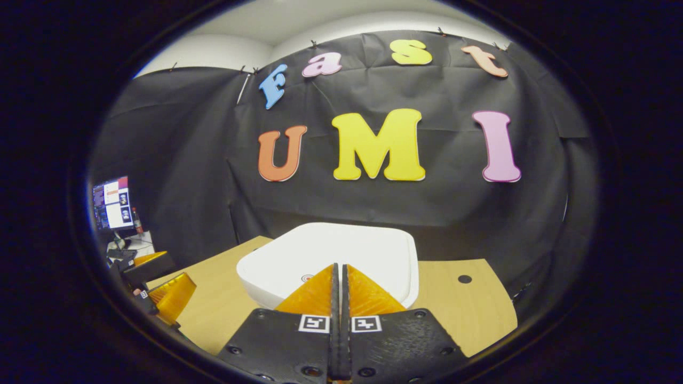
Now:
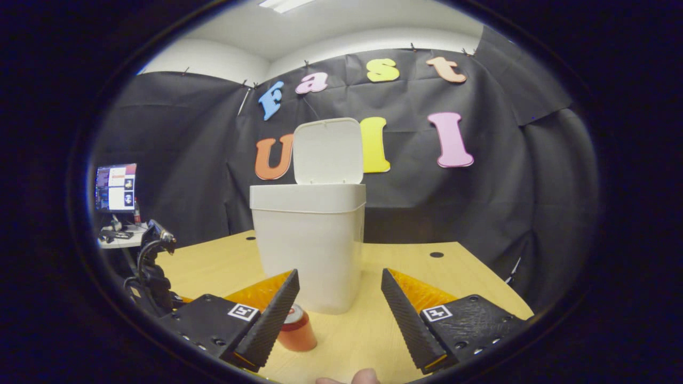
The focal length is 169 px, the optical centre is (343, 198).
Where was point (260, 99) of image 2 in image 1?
[261, 85]
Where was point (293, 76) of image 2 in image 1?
[299, 57]
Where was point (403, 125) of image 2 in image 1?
[441, 122]
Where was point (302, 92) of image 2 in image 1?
[310, 74]
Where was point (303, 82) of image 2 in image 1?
[311, 64]
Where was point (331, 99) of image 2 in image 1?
[347, 83]
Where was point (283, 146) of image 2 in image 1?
[289, 140]
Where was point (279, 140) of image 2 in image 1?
[285, 133]
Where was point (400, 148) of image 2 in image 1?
[439, 152]
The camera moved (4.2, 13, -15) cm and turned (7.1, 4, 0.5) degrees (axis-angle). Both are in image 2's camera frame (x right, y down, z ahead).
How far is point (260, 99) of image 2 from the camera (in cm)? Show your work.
In image 1: (261, 85)
Lens distortion: too large to triangulate
Estimated depth ≈ 100.9 cm
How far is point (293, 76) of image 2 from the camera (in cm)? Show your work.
In image 1: (299, 57)
Lens distortion: too large to triangulate
Estimated depth ≈ 91.4 cm
